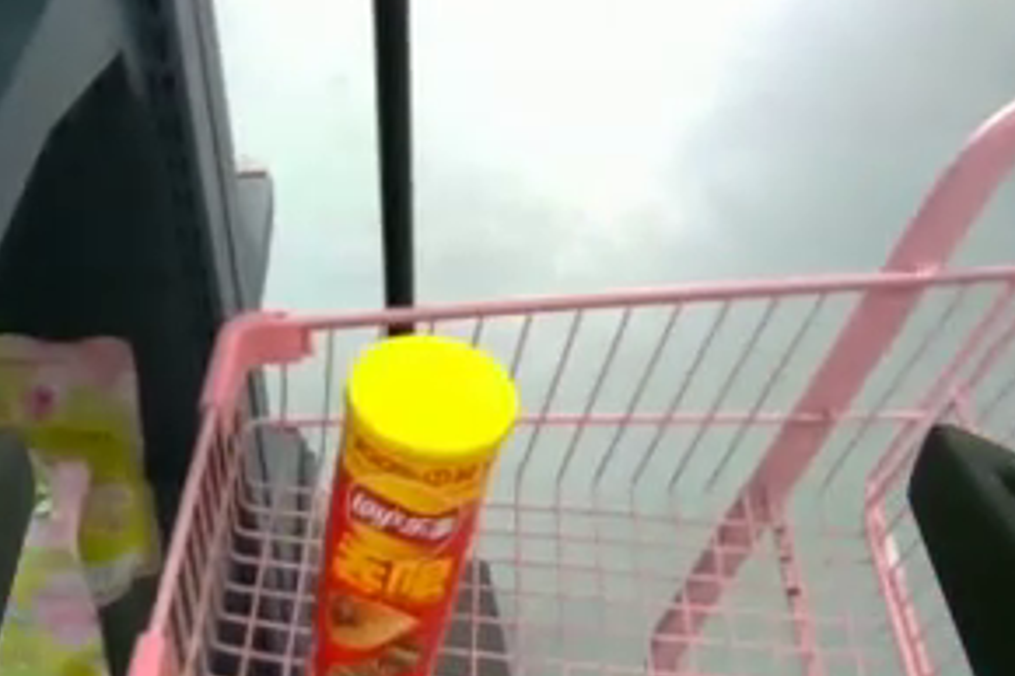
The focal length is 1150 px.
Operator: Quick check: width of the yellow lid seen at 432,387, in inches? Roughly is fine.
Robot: 3
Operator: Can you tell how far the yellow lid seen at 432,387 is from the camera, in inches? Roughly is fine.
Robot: 18
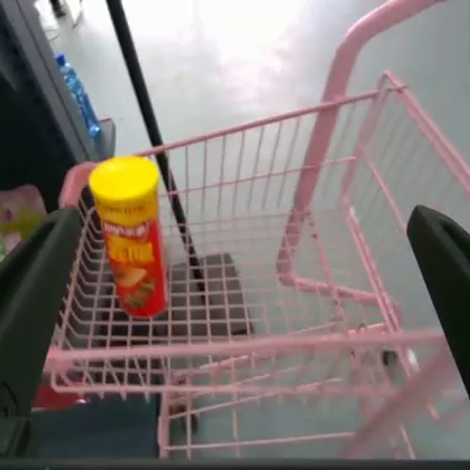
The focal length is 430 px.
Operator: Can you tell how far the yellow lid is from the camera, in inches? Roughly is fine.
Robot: 17
